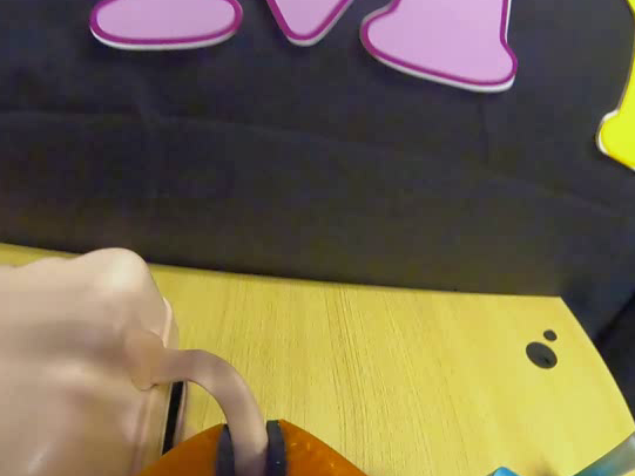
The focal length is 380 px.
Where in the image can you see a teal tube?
(600, 471)

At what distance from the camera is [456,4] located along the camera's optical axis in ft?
0.780

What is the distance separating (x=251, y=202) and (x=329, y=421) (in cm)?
25.9

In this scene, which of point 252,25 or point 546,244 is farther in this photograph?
point 546,244

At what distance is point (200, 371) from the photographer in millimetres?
134

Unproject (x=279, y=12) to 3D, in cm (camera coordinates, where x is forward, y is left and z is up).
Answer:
(24.0, 2.0, 19.7)

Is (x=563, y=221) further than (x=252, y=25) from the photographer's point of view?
Yes

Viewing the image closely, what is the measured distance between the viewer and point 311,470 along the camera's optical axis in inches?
3.66

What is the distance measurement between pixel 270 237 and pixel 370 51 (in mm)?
243

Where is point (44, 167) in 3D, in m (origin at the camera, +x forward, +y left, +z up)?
(0.316, 0.286, 0.091)

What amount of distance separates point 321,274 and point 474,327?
225mm

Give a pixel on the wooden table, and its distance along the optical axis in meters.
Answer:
(370, 362), 0.385 meters

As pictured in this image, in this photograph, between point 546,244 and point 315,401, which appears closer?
point 315,401

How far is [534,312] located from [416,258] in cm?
25.3

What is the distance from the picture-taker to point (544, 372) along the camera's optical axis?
417mm

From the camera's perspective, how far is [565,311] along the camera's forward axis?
529 millimetres

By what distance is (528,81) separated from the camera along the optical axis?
29.9 centimetres

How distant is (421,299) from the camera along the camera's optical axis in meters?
0.485

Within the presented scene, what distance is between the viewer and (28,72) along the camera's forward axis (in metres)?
0.240
